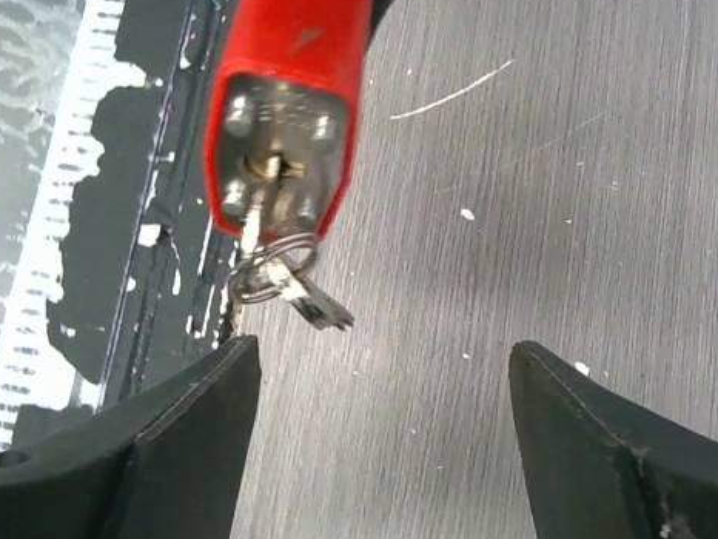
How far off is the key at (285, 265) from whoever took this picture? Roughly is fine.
3 inches.
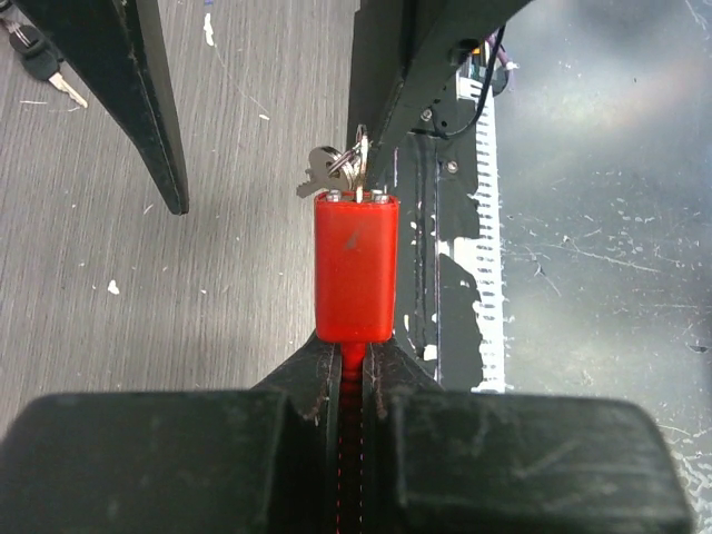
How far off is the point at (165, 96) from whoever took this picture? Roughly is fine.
5 inches.
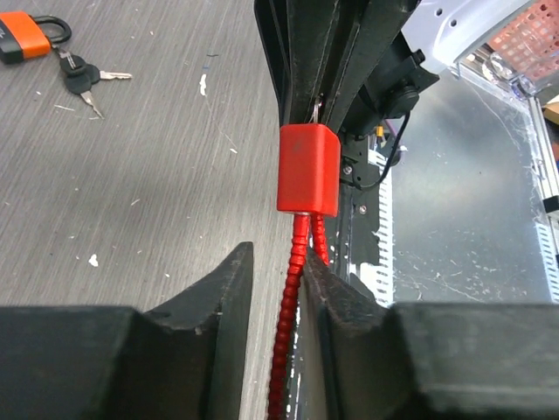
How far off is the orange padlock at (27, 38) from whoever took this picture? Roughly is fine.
12 inches.
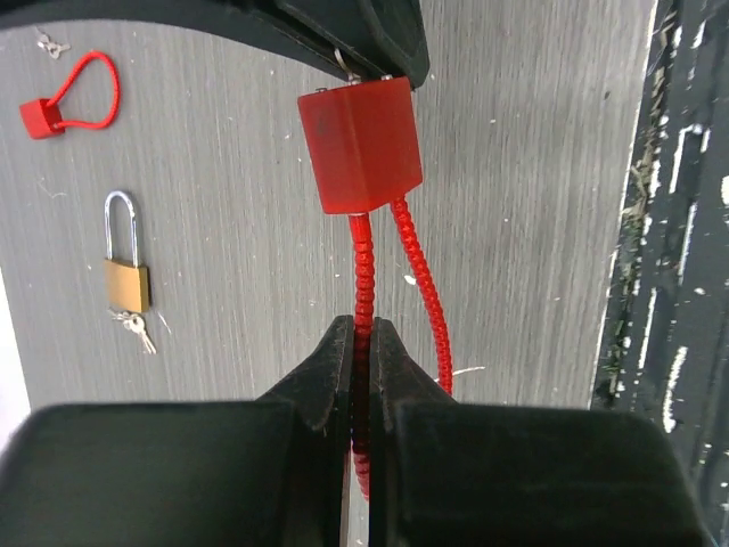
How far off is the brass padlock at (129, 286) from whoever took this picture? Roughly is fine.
17 inches.
